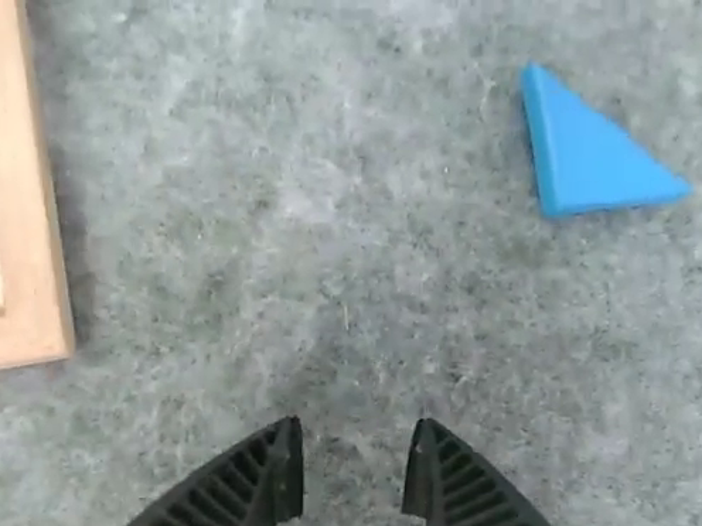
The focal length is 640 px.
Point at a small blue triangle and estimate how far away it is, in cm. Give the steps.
Position in the image: (585, 150)
Edges: (542, 212), (614, 121)
Apparent size = sqrt((614 - 542)**2 + (212 - 121)**2) = 116 px
Actual size ~ 2.6 cm
Distance from the camera = focal length * actual size / apparent size = 640 * 2.6 / 116 = 14.3 cm
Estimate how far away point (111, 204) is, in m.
0.14
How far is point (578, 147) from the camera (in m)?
0.15
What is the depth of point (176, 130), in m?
0.14
